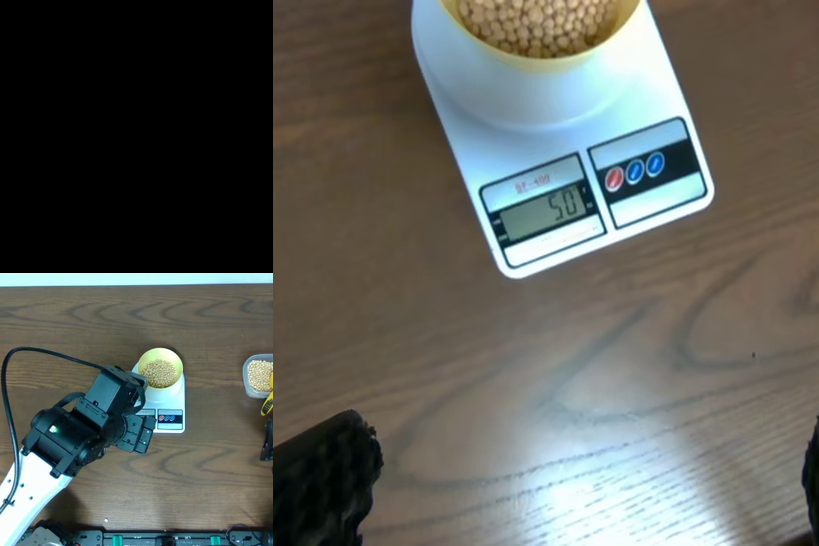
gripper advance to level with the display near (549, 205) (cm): 23.0
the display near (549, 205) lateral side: left
